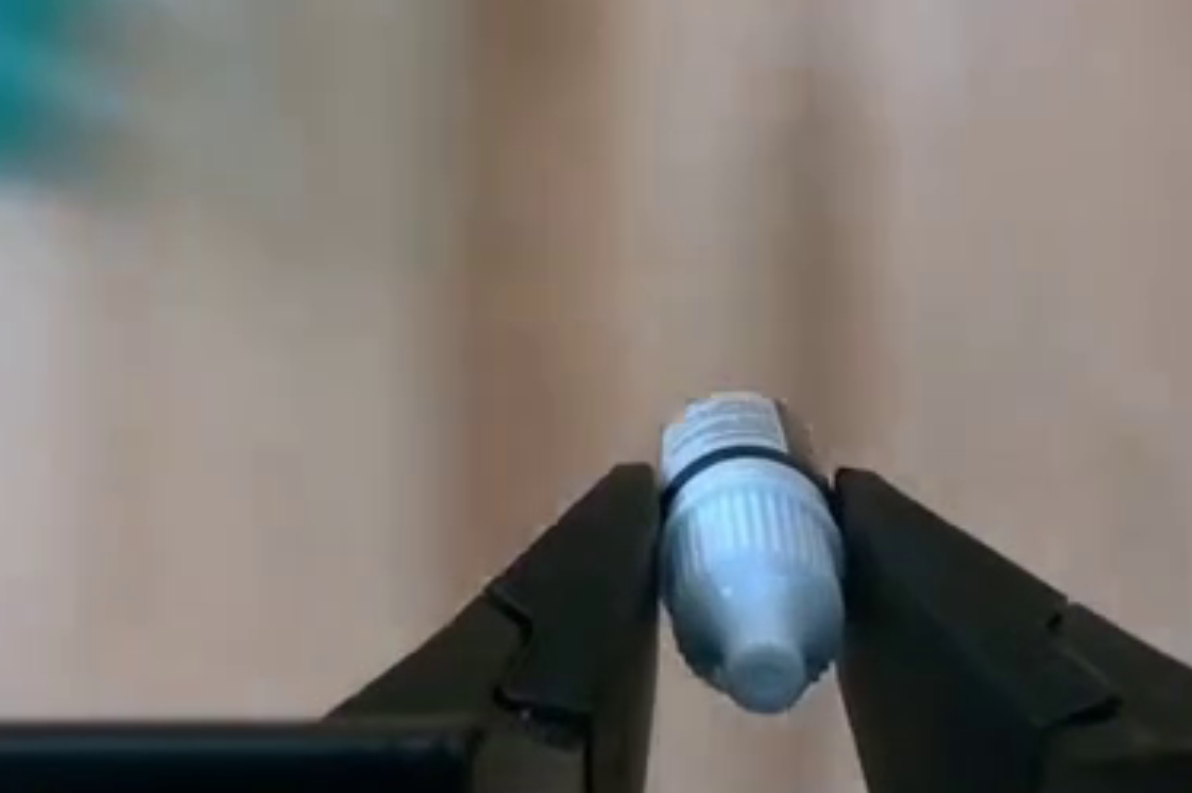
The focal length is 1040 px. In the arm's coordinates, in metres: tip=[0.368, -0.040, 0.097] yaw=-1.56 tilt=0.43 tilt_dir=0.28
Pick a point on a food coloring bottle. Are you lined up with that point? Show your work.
Food coloring bottle: at (744, 542)
Where the gripper would land: (762, 524)
Gap right in the image ≈ 0.000 m
Gap up in the image ≈ 0.000 m
Image right, in the arm's axes = (cos(yaw), sin(yaw)) = (cos(-1.56), sin(-1.56)) = (0.011, -1.000)
Image up, in the arm's axes = (-sin(yaw), cos(yaw)) = (1.000, 0.011)
Move = gap right × image right + gap up × image up = 0.000 × (0.011, -1.000) + 0.000 × (1.000, 0.011) = (0.000, 0.000) m
Goal = tip + move = (0.368, -0.040) + (0.000, 0.000) = (0.368, -0.040) m
Distance to move = √(0.000² + 0.000²) = 0.000 m
Lined up (within 0.02 m)? 0.000 < 0.02, so yes
